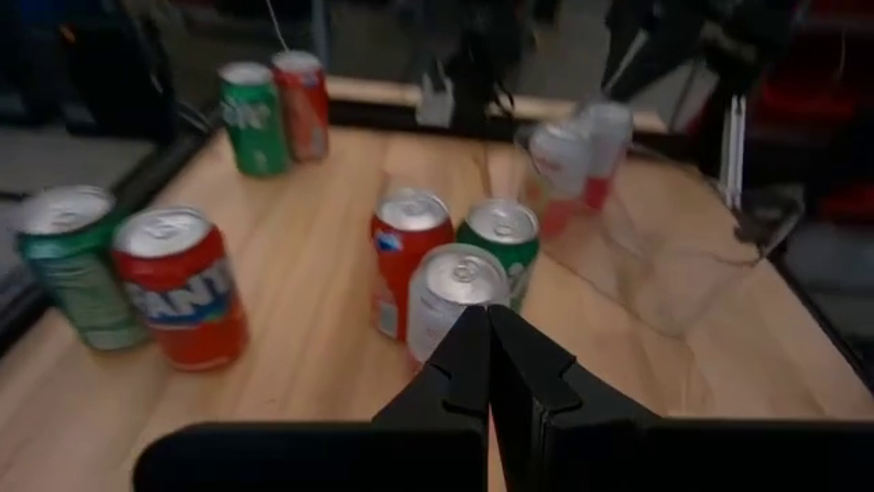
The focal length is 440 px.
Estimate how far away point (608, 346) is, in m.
0.401
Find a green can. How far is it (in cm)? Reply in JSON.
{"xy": [68, 216], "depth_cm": 28.7}
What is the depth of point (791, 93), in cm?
147.2
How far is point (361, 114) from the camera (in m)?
0.688
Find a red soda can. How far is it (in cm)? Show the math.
Pixel: (298, 73)
Edge pixels: (295, 51), (314, 159)
Size in pixels = √((314 - 295)² + (159 - 51)²) = 110 px
Actual size ≈ 13.4 cm
Distance = focal length · actual size / size in pixels = 440 · 13.4 / 110 = 53.6 cm
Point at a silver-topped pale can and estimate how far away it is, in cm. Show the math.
Pixel: (459, 280)
Edge pixels: (408, 320), (496, 258)
Size in pixels = √((496 - 408)² + (320 - 258)²) = 108 px
Actual size ≈ 6.9 cm
Distance = focal length · actual size / size in pixels = 440 · 6.9 / 108 = 28.1 cm
